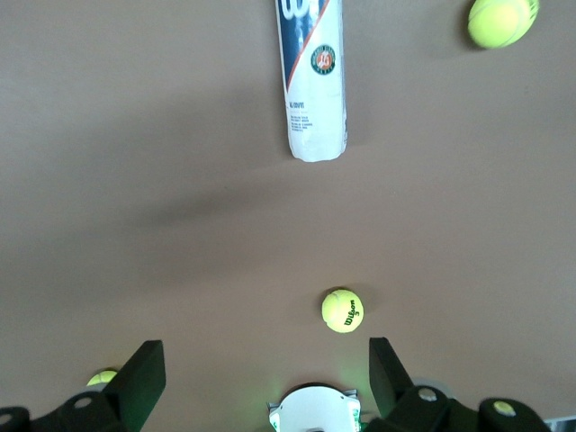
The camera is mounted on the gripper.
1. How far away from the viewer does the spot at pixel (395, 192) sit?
~52.1 cm
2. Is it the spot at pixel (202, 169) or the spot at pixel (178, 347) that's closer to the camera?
the spot at pixel (202, 169)
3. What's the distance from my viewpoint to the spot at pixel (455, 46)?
~43.7 cm
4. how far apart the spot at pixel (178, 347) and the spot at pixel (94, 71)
~47.4 cm
